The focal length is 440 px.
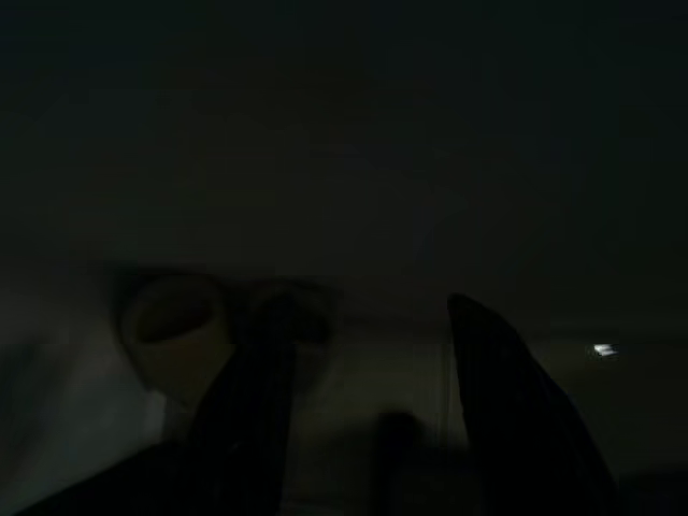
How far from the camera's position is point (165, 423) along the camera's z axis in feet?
1.775

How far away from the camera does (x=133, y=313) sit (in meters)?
0.393

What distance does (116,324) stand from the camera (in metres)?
0.409

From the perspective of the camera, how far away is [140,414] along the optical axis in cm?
47.5

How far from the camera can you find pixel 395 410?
637 mm

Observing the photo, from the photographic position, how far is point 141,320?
0.395 metres

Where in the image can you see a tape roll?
(171, 323)
